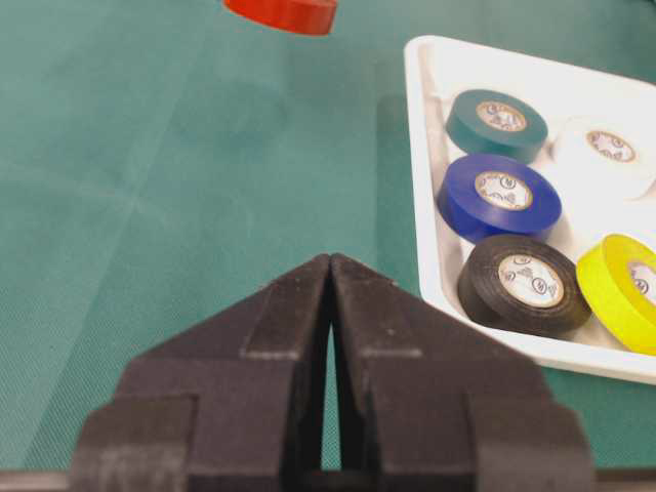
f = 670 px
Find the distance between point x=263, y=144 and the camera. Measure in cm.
43.8 centimeters, roughly.

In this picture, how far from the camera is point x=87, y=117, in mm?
423 millimeters or so.

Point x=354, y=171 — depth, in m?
Maybe 0.435 meters.

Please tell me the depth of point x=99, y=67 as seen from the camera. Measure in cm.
Its depth is about 46.7 centimeters.

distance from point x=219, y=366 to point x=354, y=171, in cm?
Around 36.4 centimeters, point to point.

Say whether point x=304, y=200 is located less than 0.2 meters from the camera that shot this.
nope

